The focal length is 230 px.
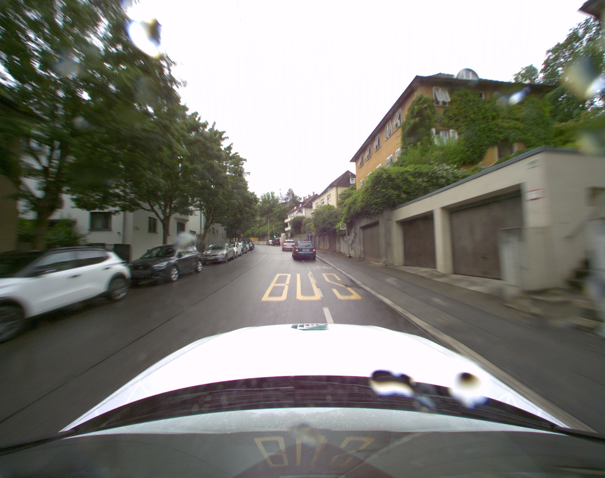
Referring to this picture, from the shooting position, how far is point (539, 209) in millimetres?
4869

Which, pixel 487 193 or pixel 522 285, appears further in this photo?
pixel 487 193

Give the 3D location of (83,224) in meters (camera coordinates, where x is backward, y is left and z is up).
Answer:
(-15.38, 15.17, 0.87)

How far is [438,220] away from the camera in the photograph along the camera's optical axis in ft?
26.7

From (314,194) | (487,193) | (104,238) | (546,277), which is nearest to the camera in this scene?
(546,277)

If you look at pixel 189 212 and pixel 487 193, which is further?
pixel 189 212

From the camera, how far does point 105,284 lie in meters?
5.95

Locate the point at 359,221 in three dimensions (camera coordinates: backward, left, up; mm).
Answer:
(-15813, -3666, 1085)

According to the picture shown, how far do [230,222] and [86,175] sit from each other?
22.2m

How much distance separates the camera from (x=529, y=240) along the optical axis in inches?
185

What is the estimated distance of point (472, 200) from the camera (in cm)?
685

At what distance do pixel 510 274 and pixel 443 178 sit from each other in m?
8.04

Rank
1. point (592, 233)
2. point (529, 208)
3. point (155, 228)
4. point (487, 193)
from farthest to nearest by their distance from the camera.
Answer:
point (155, 228) → point (487, 193) → point (529, 208) → point (592, 233)

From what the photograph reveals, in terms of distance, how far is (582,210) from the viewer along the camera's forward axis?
502 cm

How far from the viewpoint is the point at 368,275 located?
8985 millimetres

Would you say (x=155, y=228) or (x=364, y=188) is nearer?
(x=364, y=188)

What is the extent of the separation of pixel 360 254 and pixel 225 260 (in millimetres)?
9655

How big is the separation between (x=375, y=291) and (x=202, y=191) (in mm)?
16323

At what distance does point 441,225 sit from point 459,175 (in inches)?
204

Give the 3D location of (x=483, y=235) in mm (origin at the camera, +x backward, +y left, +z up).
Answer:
(-6591, -5155, 70)

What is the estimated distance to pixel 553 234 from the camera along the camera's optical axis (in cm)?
477

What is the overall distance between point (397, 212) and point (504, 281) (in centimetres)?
663

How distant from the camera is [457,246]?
25.1ft
